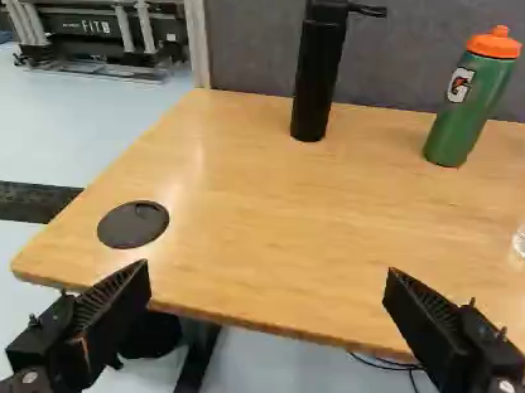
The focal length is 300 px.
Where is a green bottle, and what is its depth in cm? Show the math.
Pixel: (483, 71)
Opposite edges: (449, 86), (494, 105)
Apparent size = sqrt((494 - 449)^2 + (105 - 86)^2) = 49 px
Real size: about 7.4 cm
Depth = focal length * real size / apparent size = 300 * 7.4 / 49 = 45.3 cm
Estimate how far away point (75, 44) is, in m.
2.674
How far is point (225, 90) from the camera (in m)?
0.834
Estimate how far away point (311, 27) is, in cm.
48.5
